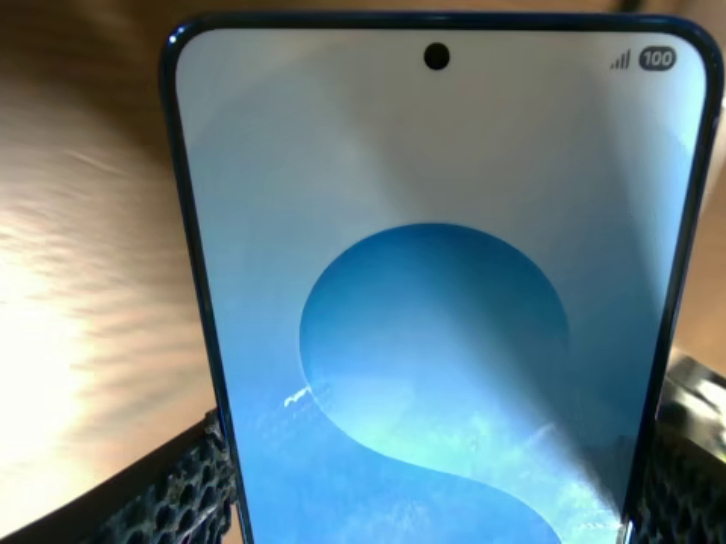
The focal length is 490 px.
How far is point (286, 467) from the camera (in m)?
0.089
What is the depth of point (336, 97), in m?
0.068
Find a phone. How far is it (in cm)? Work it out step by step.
Position in the image: (440, 163)
Endpoints: (195, 278), (682, 278)
Apparent span = 682 − 195 = 487 px
Physical span ≈ 7.6 cm
Distance from the camera = focal length × physical span ÷ apparent span = 490 × 7.6 ÷ 487 = 7.6 cm
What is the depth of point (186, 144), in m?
0.070
